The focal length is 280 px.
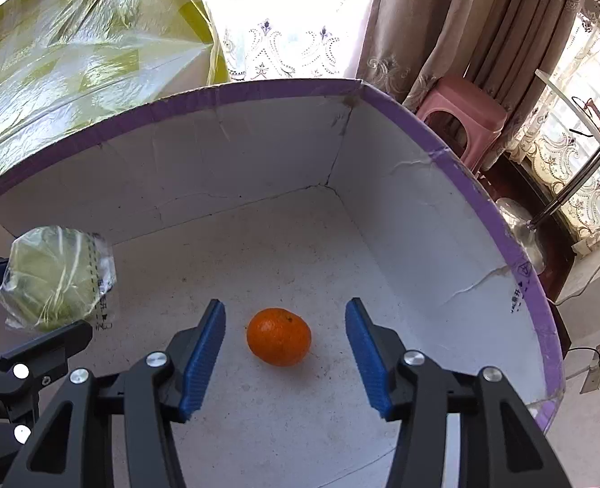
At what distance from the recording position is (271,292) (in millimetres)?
205

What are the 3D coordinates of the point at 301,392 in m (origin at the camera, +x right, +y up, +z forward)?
(0.002, -0.102, 0.172)

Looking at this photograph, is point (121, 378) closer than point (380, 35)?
Yes

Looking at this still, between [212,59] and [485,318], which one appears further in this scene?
[212,59]

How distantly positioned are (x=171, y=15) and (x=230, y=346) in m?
0.282

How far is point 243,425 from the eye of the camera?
0.510 feet

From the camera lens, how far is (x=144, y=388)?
0.060 meters

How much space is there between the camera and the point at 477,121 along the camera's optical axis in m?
0.699

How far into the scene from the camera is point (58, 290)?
0.091 metres

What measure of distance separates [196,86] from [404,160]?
15.8cm

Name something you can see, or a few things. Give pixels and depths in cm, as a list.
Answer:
- orange [278,336]: 15.3 cm

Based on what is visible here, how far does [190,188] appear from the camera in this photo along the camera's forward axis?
7.72 inches

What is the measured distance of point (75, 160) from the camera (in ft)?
0.409

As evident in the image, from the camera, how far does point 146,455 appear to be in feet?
0.130

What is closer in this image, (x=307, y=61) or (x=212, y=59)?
(x=212, y=59)

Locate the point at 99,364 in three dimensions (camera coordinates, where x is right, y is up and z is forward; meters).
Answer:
(-0.150, -0.093, 0.155)

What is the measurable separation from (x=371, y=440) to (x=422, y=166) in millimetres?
190

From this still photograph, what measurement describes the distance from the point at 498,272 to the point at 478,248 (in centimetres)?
1.9
